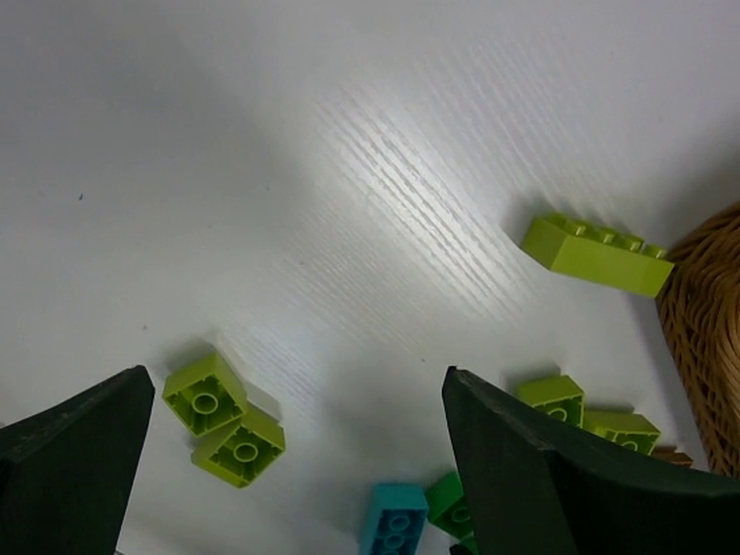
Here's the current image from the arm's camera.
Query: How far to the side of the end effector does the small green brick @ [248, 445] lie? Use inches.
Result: 1.2in left or so.
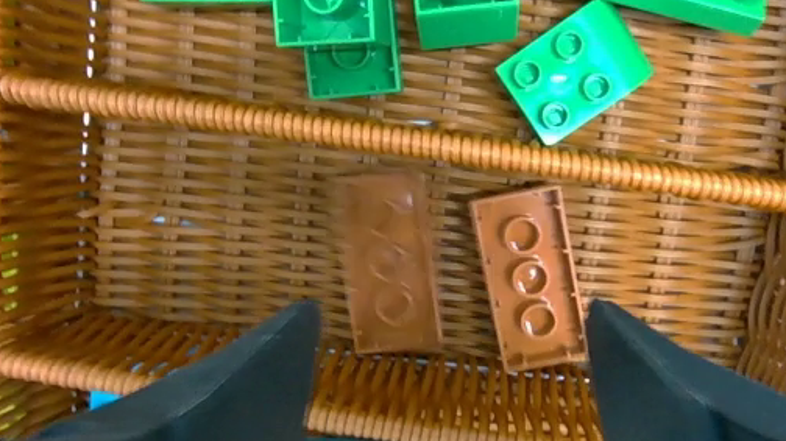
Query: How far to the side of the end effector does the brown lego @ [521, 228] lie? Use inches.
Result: 1.0in right or so.
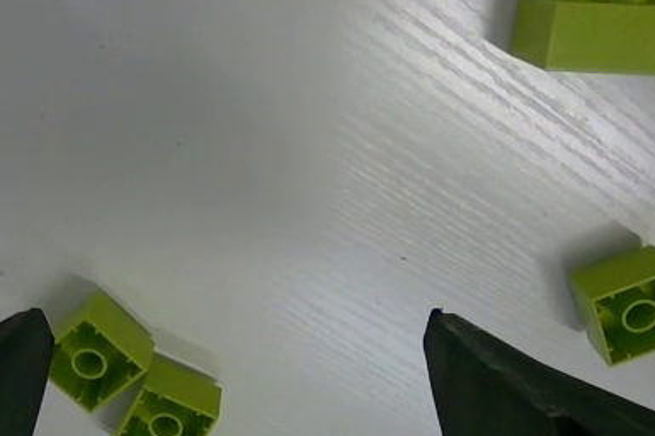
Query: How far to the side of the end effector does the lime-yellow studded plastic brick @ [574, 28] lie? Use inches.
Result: 3.7in right or so.
